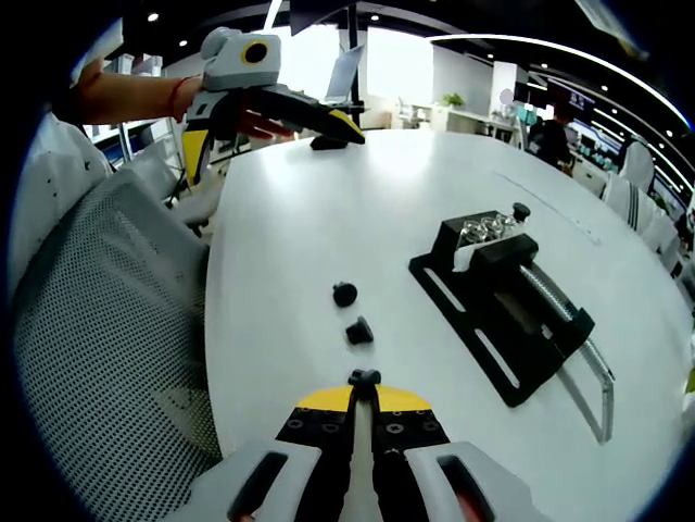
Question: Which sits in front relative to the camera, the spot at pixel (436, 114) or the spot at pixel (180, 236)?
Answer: The spot at pixel (180, 236).

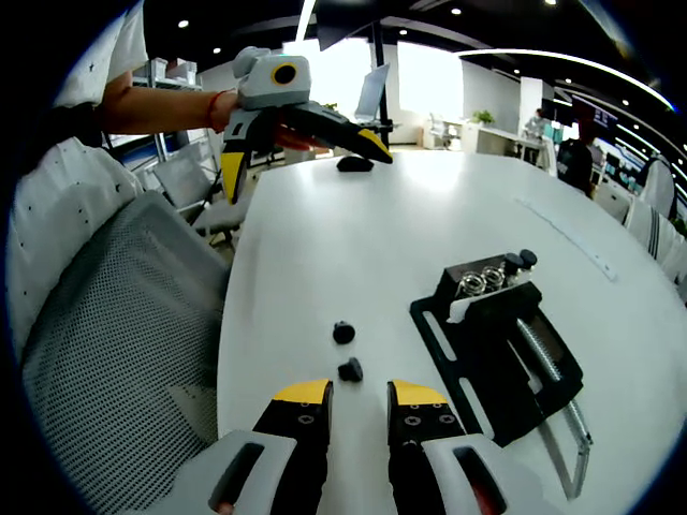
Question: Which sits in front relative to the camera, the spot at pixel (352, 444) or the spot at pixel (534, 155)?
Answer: The spot at pixel (352, 444).

